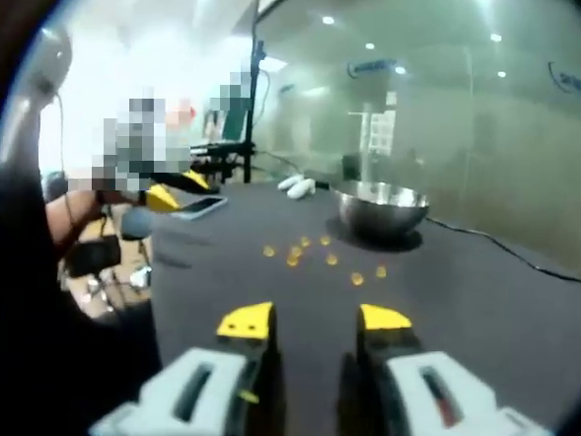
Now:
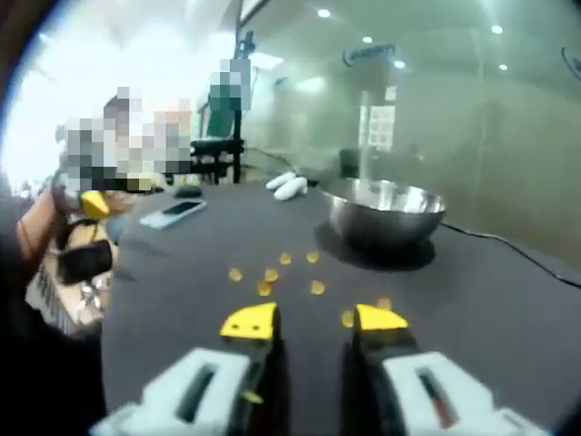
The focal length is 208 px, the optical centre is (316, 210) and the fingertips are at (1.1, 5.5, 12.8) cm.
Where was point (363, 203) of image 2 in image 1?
[366, 199]
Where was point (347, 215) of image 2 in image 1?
[354, 208]
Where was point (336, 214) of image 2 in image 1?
[345, 208]
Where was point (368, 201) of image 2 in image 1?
[369, 198]
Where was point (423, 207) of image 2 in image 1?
[414, 204]
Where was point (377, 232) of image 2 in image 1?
[376, 221]
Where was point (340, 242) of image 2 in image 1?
[347, 231]
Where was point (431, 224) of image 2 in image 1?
[419, 216]
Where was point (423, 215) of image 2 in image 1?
[413, 209]
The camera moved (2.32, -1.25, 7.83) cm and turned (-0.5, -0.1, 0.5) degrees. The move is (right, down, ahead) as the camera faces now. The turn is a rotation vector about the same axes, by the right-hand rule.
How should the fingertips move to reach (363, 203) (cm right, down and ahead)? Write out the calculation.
In image 1: (366, 199)
Lens distortion: small
With the camera's turn undone = (366, 199) rotated by (0.5, 0.1, -0.5) degrees = (366, 197)
Disparity in y = 197 - 203 = -6 px, too small to triangulate
Depth by eye ≈ 36.9 cm
Right of the camera ≈ 8.6 cm
Down from the camera ≈ -1.3 cm
Offset = (right, down, depth) - fingertips = (8.6, -1.3, 36.9) - (1.1, 5.5, 12.8) = (7.5, -6.8, 24.1) cm
Between the fingers? no
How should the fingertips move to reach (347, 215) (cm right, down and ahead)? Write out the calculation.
In image 1: (354, 208)
Lens distortion: small
With the camera's turn undone = (354, 208) rotated by (0.5, 0.1, -0.5) degrees = (354, 206)
Disparity in y = 206 - 215 = -9 px, too small to triangulate
Depth by eye ≈ 24.9 cm
Right of the camera = (x - centre x) × depth / focal length = (347 - 316) × 24.9 / 208 = 3.7 cm
Down from the camera = (y - centre y) × depth / focal length = (215 - 210) × 24.9 / 208 = 0.6 cm
Offset = (right, down, depth) - fingertips = (3.7, 0.6, 24.9) - (1.1, 5.5, 12.8) = (2.6, -4.9, 12.1) cm
Between the fingers? no
